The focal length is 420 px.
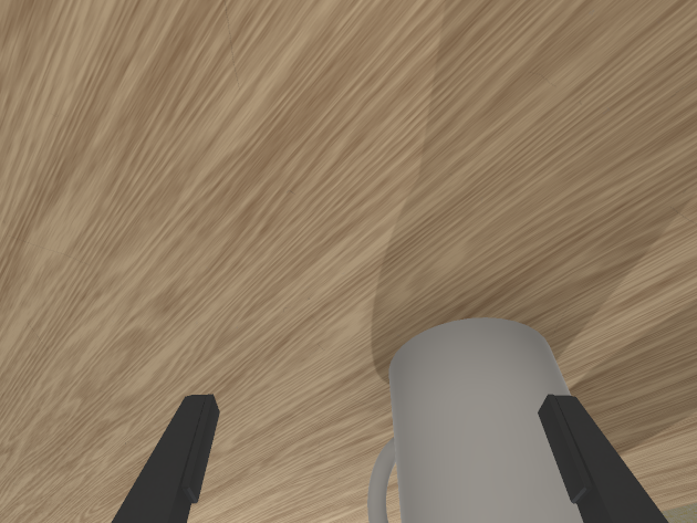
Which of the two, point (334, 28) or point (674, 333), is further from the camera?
point (674, 333)

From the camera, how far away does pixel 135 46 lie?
0.387ft

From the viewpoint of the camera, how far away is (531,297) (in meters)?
0.186

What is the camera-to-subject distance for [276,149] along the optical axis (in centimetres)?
13.9

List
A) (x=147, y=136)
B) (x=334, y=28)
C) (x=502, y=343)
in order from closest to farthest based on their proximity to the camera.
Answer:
1. (x=334, y=28)
2. (x=147, y=136)
3. (x=502, y=343)

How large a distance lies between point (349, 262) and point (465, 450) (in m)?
0.082

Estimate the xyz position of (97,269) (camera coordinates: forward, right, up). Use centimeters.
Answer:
(17.4, -10.3, -0.3)

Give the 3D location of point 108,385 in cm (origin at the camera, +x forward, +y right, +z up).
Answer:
(23.2, -13.1, -6.8)

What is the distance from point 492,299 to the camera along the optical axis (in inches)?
7.33

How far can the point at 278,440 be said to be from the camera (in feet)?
0.902

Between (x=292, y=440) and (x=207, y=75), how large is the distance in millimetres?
228

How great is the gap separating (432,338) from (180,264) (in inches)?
4.50

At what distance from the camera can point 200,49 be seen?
118 millimetres

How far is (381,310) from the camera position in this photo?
19.1 centimetres

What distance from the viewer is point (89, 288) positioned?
18.2 cm

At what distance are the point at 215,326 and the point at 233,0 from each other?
0.448ft
